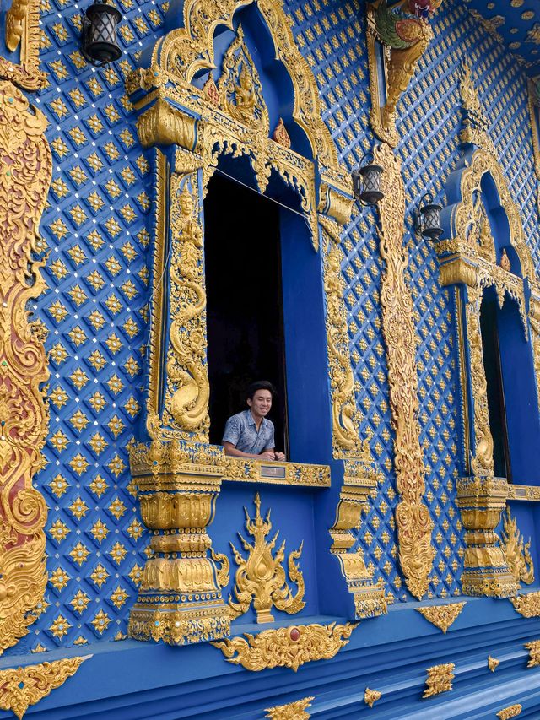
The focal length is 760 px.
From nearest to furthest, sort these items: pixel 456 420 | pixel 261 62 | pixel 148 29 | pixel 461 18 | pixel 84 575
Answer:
pixel 84 575 → pixel 148 29 → pixel 261 62 → pixel 456 420 → pixel 461 18

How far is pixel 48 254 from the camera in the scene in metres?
3.81

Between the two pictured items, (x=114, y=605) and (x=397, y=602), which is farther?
(x=397, y=602)

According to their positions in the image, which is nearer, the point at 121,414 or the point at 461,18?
the point at 121,414

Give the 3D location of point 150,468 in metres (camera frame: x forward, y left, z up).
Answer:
(3.92, 0.62, -0.56)

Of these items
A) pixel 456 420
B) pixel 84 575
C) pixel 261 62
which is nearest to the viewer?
pixel 84 575

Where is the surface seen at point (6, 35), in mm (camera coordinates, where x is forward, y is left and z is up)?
(3766, 1314, 1615)

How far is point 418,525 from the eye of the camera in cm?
605

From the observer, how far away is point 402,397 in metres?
6.11

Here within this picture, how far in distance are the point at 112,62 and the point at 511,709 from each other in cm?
600

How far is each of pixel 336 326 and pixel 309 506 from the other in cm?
130

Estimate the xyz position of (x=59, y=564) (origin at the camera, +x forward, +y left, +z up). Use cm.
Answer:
(360, 100, -97)

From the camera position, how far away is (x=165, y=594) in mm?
3854

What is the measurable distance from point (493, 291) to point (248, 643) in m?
4.93

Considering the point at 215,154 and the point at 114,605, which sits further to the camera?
the point at 215,154

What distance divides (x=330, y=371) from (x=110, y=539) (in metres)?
2.08

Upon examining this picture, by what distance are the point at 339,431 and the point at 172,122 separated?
2.31 meters

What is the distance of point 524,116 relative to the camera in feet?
30.7

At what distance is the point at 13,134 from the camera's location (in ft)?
12.3

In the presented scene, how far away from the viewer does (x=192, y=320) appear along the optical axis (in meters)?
4.34

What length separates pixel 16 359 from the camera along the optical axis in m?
3.54

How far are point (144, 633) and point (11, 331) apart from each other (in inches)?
64.1

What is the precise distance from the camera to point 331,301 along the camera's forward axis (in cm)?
548
